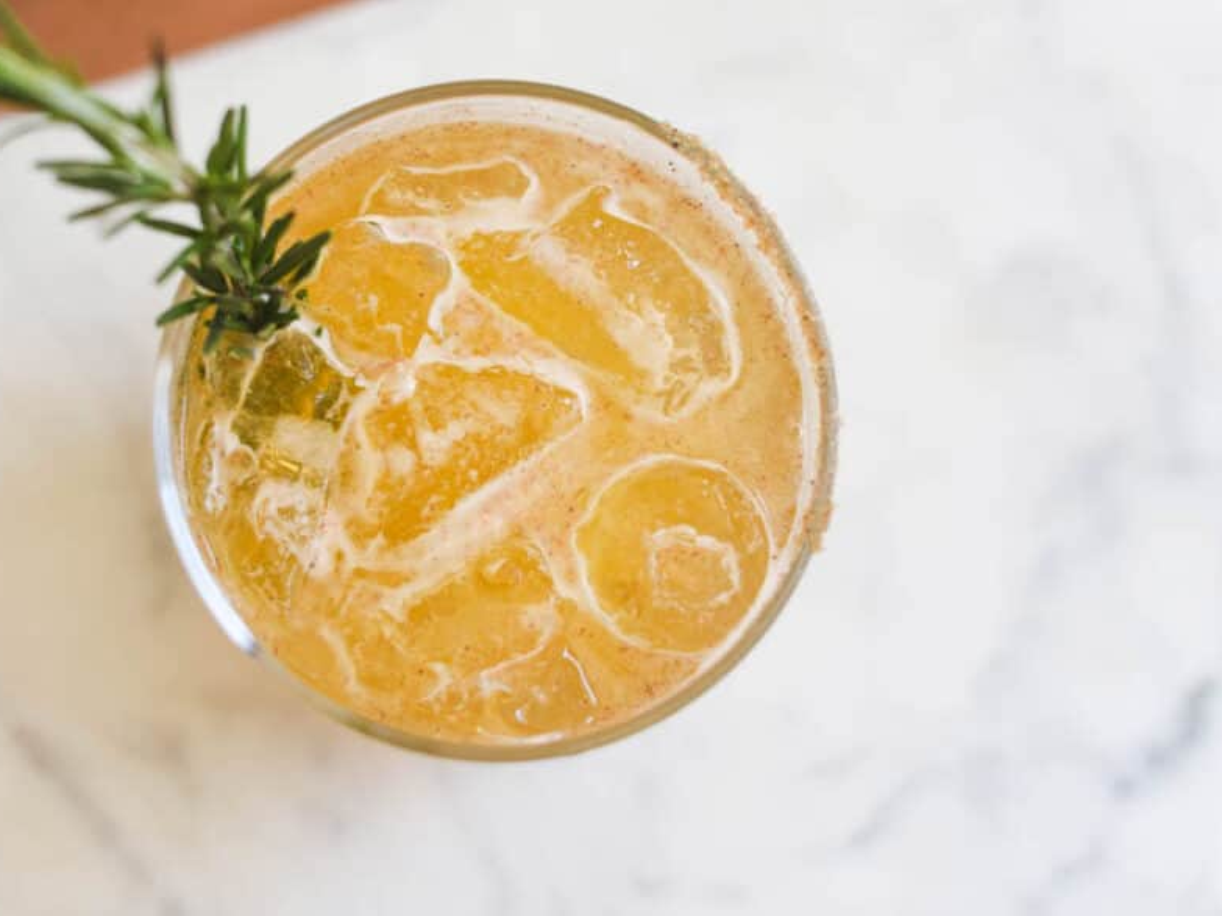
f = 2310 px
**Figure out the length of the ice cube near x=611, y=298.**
Roughly 0.038m.

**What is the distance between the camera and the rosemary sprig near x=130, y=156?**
Roughly 0.262m.

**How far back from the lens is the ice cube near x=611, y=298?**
Roughly 0.300m.

